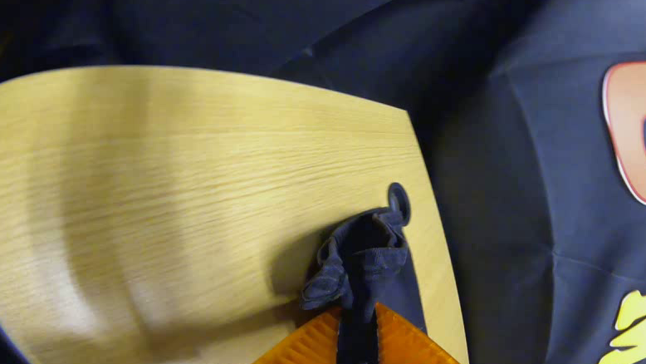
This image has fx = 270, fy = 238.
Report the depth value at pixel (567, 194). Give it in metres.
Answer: 0.262 metres.
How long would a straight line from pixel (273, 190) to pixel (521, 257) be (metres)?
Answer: 0.390 metres.
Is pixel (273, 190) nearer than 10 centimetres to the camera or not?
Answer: No.
